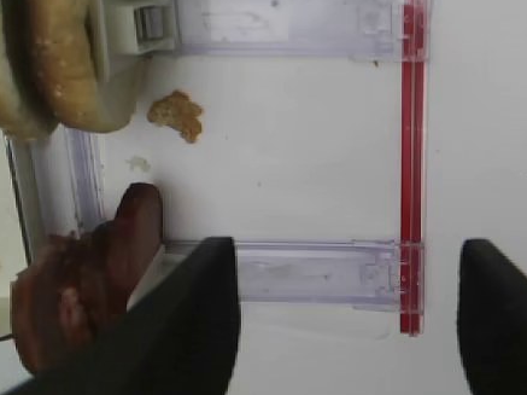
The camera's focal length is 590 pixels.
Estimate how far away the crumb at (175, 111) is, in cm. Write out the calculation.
Actual size ≈ 2.5 cm
Endpoints: (156, 101), (201, 126)
Apparent size = √((201 - 156)² + (126 - 101)²) = 51 px
Distance = focal length × actual size / apparent size = 590 × 2.5 / 51 = 28.9 cm
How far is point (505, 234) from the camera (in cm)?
29.3
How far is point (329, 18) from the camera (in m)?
0.269
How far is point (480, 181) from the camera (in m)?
0.286
